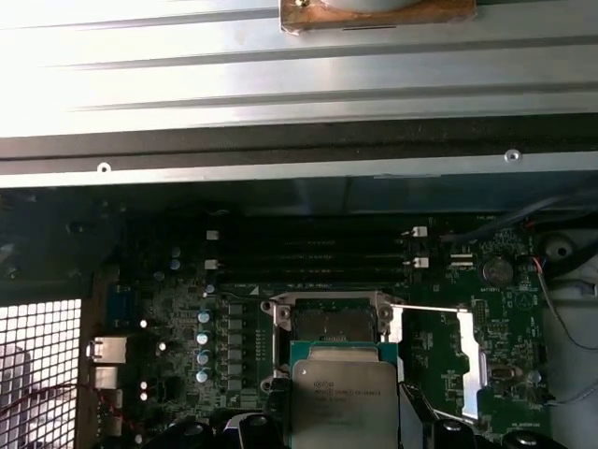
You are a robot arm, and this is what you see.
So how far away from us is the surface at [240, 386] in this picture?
10.0 inches
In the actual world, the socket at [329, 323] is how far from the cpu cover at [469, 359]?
3.6 inches
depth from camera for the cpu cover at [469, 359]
8.0 inches
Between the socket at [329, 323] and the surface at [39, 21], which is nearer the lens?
The socket at [329, 323]
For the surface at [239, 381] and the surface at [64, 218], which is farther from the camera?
The surface at [239, 381]
